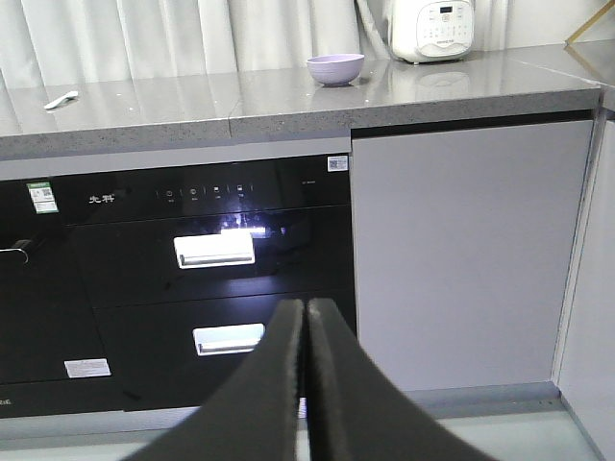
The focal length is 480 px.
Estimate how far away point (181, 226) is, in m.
1.009
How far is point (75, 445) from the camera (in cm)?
127.3
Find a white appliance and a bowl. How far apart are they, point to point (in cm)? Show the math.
White appliance: pixel (430, 31), depth: about 124.5 cm
Bowl: pixel (330, 69), depth: about 106.7 cm
Difference across the image: about 30.5 cm
Depth difference = 124.5 - 106.7 = 17.8 cm
Straight-line distance = sqrt(difference across the image^2 + depth difference^2) = sqrt(30.5^2 + 17.8^2) = 35.3 cm
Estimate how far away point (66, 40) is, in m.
1.463
